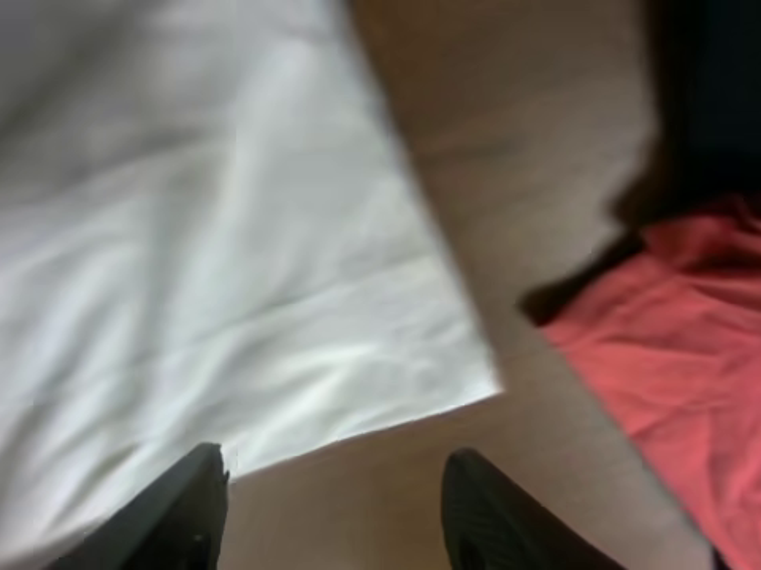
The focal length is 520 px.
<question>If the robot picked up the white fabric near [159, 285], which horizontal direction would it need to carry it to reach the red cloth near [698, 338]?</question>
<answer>right</answer>
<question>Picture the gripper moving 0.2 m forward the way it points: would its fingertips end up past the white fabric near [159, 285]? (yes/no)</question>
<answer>Yes</answer>
